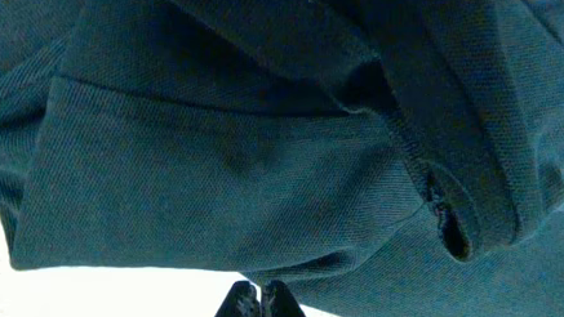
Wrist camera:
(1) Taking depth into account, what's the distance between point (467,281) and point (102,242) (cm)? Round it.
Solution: Close to 13 centimetres.
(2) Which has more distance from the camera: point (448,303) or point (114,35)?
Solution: Point (448,303), it's more distant.
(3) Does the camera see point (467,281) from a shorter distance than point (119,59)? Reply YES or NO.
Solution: NO
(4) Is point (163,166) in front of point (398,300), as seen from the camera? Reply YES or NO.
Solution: YES
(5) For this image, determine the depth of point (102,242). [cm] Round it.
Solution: The camera is 12 centimetres from point (102,242).
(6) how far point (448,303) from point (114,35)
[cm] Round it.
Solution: My estimate is 15 centimetres.
